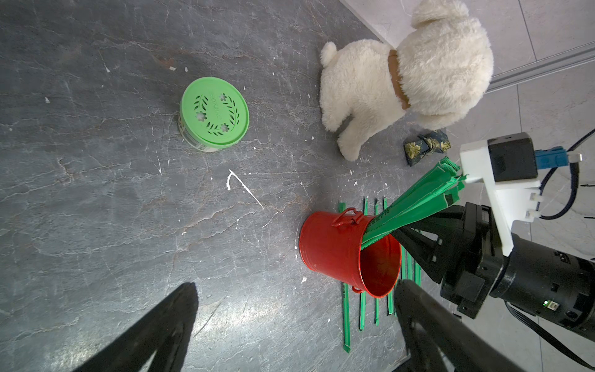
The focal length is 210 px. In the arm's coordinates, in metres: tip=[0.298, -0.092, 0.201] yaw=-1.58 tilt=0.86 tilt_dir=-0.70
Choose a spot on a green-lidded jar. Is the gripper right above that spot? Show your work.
Green-lidded jar: pixel (214, 113)
Where the gripper would land: (202, 245)
Gap right in the picture: about -0.008 m, after correcting for the viewing angle (in raw pixels, the point is right of the landing spot)
Gap up in the picture: about 0.130 m
Picture right, in the arm's axes = (cos(yaw), sin(yaw)) = (cos(-1.58), sin(-1.58)) = (-0.009, -1.000)
Picture up, in the arm's axes = (-sin(yaw), cos(yaw)) = (1.000, -0.009)
Move = gap right * picture right + gap up * picture up = -0.008 * (-0.009, -1.000) + 0.130 * (1.000, -0.009) = (0.130, 0.007) m
Target = tip + move = (0.298, -0.092) + (0.130, 0.007) = (0.428, -0.085) m
Length of the move = sqrt(0.130^2 + 0.007^2) = 0.130 m
Lined up (within 0.02 m)? 0.130 >= 0.02, so no
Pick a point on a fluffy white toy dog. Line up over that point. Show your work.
Fluffy white toy dog: pixel (370, 84)
Where the gripper would land: (202, 245)
Gap right in the picture: about 0.198 m
Gap up in the picture: about 0.212 m
Picture right, in the arm's axes = (cos(yaw), sin(yaw)) = (cos(-1.58), sin(-1.58)) = (-0.009, -1.000)
Picture up, in the arm's axes = (-sin(yaw), cos(yaw)) = (1.000, -0.009)
Move = gap right * picture right + gap up * picture up = 0.198 * (-0.009, -1.000) + 0.212 * (1.000, -0.009) = (0.210, -0.200) m
Target = tip + move = (0.298, -0.092) + (0.210, -0.200) = (0.508, -0.292) m
Length of the move = sqrt(0.210^2 + (-0.200)^2) = 0.290 m
Lined up before the move (within 0.02 m)? 0.290 >= 0.02, so no
